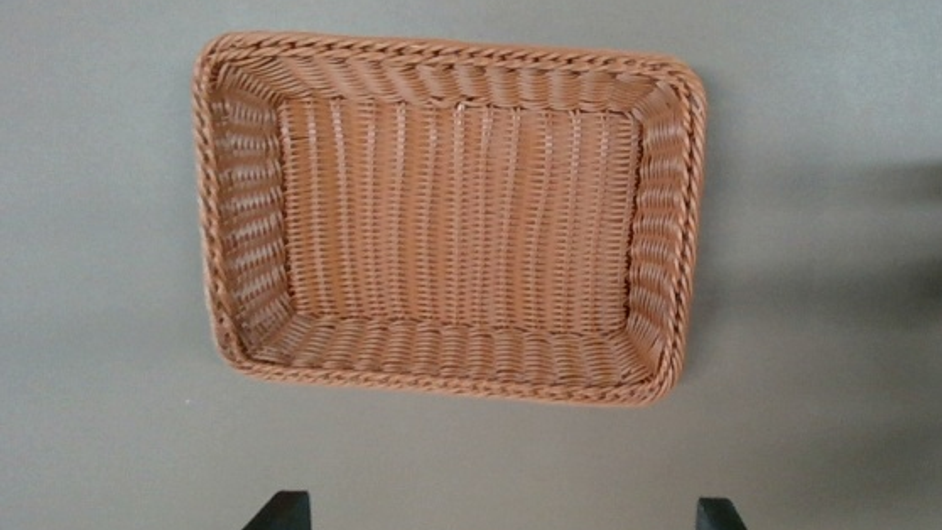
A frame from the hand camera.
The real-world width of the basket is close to 24.4 cm.
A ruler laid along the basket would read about 34.3 cm.
